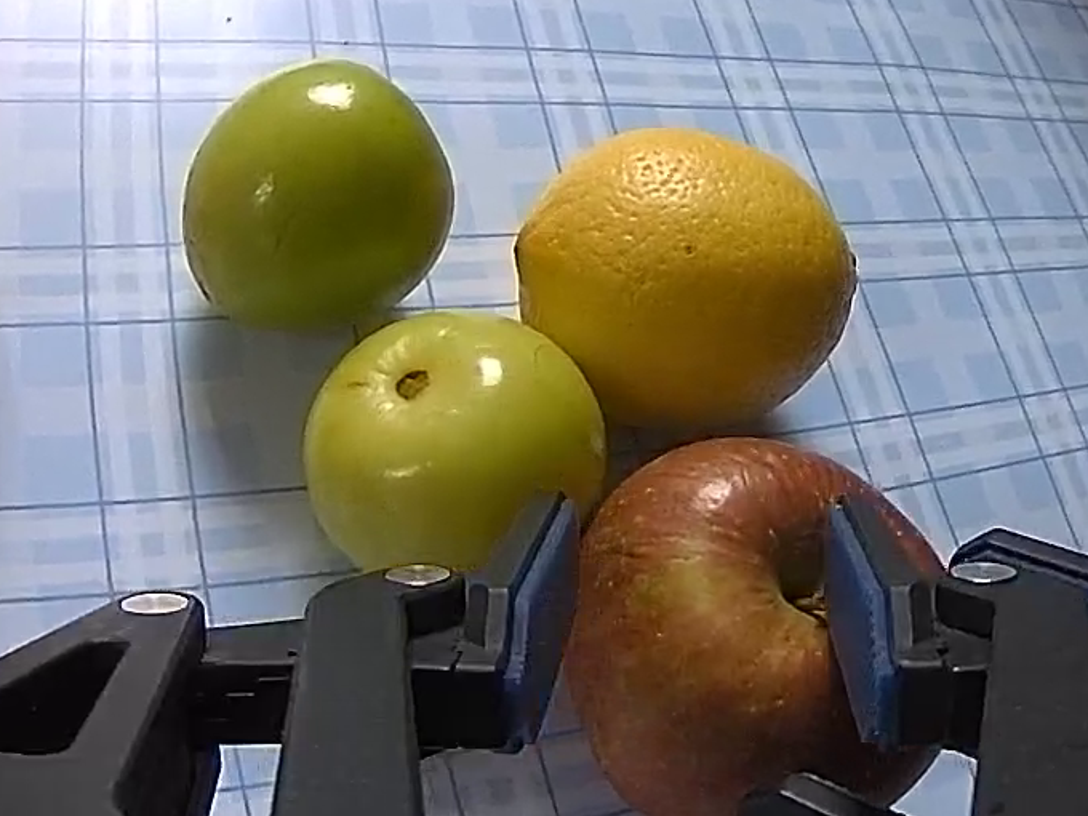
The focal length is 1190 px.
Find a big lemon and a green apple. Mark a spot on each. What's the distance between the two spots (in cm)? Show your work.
Big lemon: pixel (679, 263), depth ≈ 17.5 cm
Green apple: pixel (322, 176), depth ≈ 15.8 cm
Difference in the image plane ≈ 5.1 cm
Depth difference = 17.5 − 15.8 = 1.7 cm
Total distance = √(difference in the image plane² + depth difference²) = √(5.1² + 1.7²) = 5.4 cm
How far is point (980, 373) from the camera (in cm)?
23.9
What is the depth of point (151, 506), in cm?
15.4
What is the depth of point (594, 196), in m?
0.18
